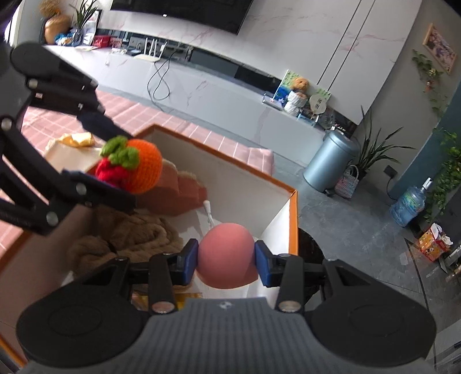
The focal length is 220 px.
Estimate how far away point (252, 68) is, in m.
1.466
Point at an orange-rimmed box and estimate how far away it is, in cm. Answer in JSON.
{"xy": [244, 195], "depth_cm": 30.1}
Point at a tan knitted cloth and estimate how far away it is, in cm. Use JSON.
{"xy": [138, 236], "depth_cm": 21.3}
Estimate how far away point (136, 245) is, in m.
0.209
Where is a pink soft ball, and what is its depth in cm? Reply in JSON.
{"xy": [226, 265], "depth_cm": 11.8}
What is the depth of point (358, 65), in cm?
122.8
